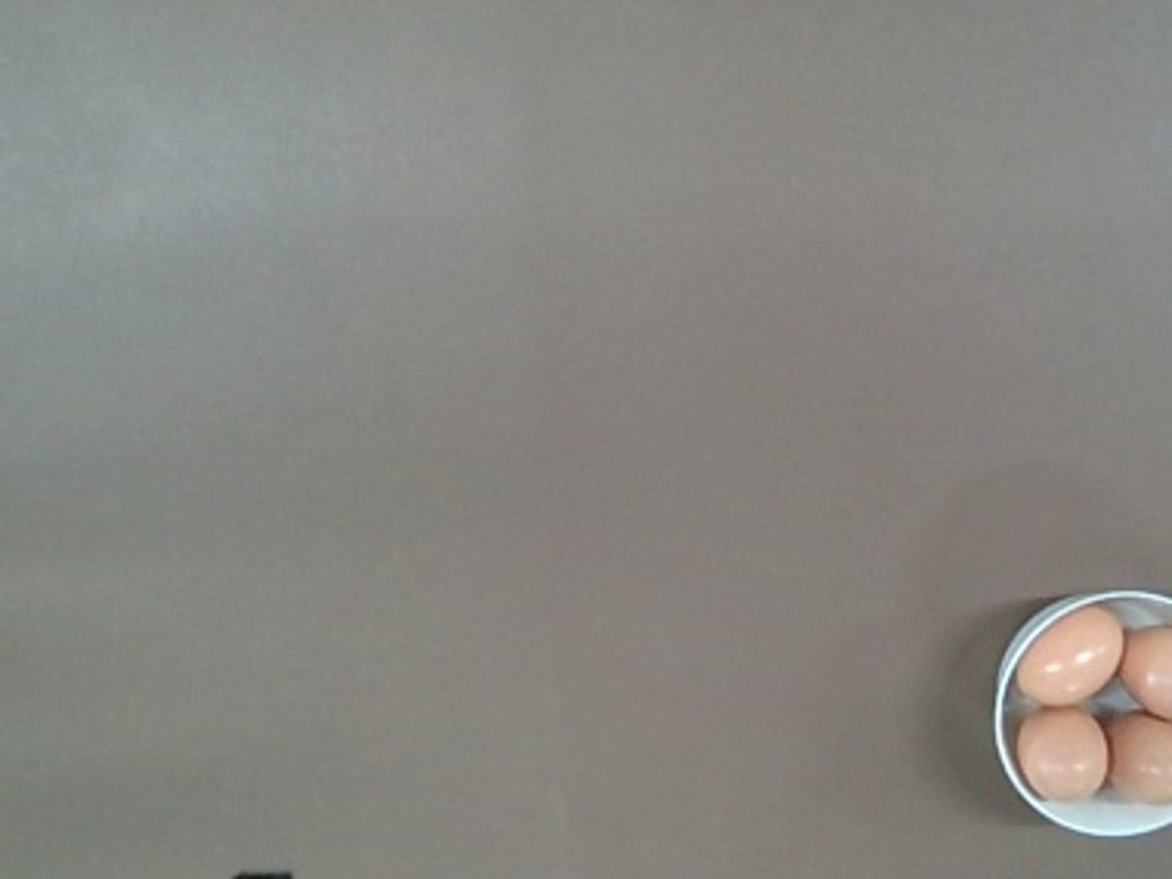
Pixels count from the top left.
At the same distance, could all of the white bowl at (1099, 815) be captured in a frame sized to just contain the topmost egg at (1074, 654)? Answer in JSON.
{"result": "no"}

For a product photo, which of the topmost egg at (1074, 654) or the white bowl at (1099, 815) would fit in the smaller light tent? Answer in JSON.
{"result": "the topmost egg"}

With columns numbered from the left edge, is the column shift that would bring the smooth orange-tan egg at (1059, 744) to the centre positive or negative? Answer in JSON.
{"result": "negative"}

